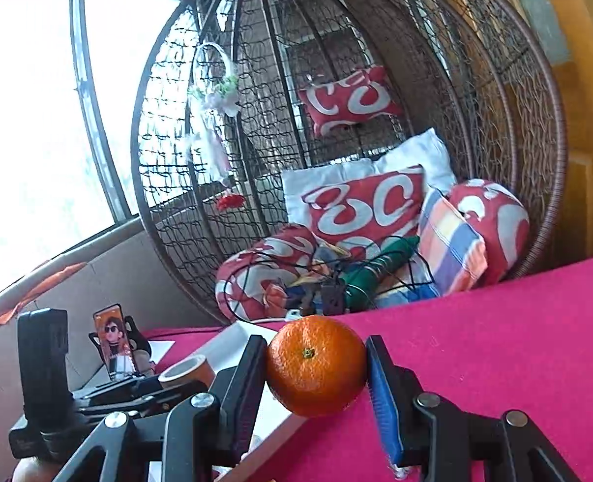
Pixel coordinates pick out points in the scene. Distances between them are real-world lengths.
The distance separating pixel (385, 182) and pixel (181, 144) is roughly 62.3 cm.
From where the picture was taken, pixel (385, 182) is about 88.3 cm away.
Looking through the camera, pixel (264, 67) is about 90.0 cm away.
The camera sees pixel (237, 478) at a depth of 24.9 cm.
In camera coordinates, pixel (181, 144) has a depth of 82.0 cm.
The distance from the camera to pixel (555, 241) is 60.3 cm.
